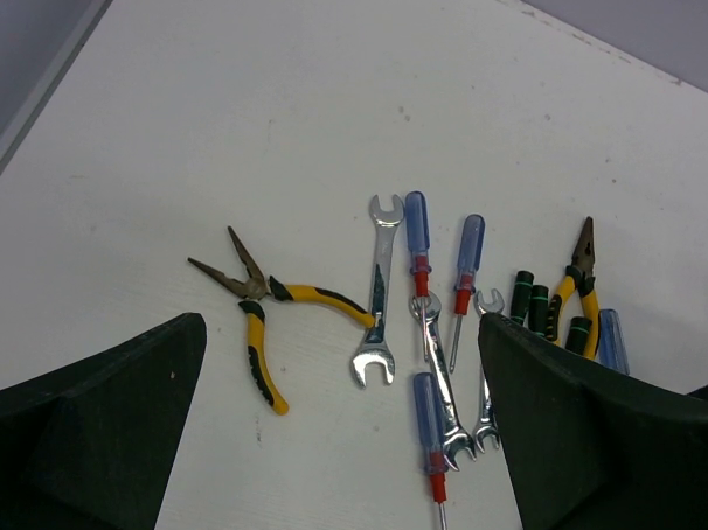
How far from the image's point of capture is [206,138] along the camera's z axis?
41.2 cm

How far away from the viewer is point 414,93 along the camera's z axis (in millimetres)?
485

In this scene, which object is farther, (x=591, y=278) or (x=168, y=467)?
(x=591, y=278)

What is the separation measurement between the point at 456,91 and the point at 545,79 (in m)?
0.126

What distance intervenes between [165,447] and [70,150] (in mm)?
350

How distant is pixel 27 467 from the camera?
71 millimetres

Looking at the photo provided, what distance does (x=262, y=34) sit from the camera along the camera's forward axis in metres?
0.458

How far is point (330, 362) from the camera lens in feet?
1.259

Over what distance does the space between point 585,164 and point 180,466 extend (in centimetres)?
51.1

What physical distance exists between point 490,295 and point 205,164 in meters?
0.291

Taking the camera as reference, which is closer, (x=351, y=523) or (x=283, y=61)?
(x=351, y=523)

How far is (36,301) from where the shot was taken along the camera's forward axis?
1.123 feet

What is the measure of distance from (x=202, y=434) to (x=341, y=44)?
15.65 inches

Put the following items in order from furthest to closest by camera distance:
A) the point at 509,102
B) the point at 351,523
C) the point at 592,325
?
the point at 509,102
the point at 592,325
the point at 351,523

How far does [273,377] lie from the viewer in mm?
369

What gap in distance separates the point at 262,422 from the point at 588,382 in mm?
313

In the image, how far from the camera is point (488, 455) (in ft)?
1.297

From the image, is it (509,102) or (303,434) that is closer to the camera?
(303,434)

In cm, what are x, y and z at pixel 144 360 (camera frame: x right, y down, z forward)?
(-5.0, 2.3, 10.9)

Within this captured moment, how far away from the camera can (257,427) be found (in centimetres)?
35.6

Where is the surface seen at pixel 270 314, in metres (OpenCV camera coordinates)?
(-0.070, 0.042, 0.382)

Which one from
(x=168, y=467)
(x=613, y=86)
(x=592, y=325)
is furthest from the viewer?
(x=613, y=86)

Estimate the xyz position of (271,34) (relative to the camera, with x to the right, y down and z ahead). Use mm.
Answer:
(-83, -232, 461)
